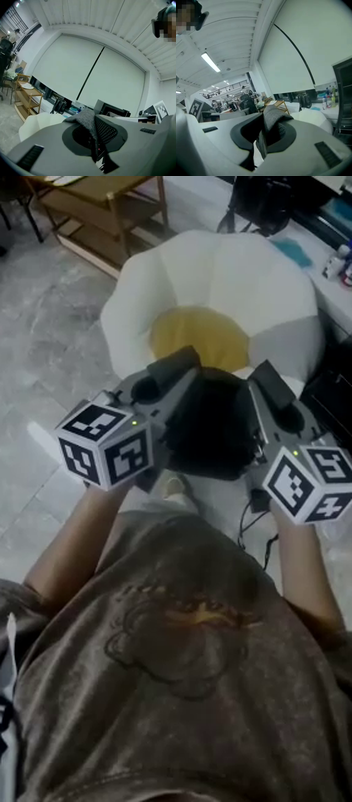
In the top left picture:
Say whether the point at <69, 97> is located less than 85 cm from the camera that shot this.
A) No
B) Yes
A
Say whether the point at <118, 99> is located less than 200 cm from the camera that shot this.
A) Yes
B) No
A
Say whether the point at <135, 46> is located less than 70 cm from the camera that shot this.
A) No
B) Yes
A
